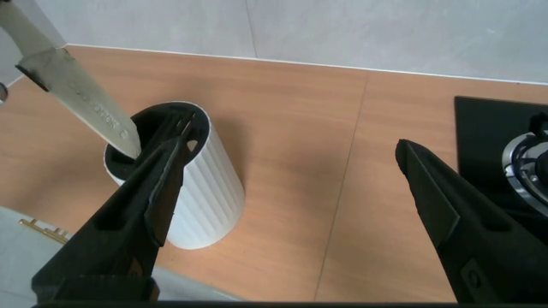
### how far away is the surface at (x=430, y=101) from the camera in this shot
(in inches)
23.9 inches

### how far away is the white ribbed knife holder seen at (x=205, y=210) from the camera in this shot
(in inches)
15.8 inches

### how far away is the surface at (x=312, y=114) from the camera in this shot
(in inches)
25.1 inches

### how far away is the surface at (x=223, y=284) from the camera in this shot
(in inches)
16.6 inches

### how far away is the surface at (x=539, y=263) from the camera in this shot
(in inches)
2.5 inches

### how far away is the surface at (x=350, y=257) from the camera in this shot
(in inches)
16.5 inches

